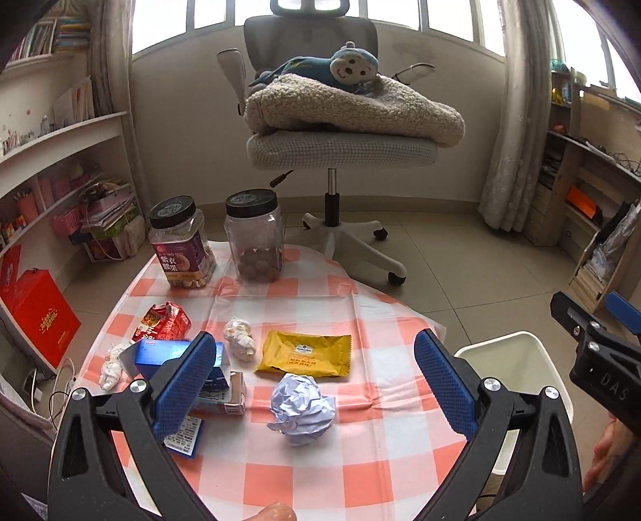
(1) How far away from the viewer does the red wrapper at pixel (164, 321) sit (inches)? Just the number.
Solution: 12.1
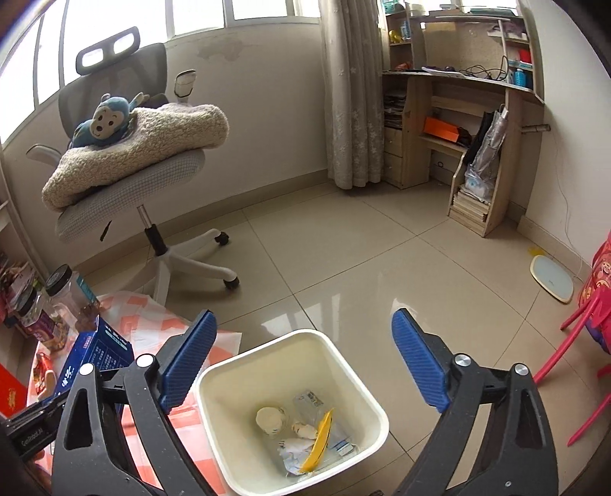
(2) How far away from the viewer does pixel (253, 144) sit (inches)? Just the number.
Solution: 47.3
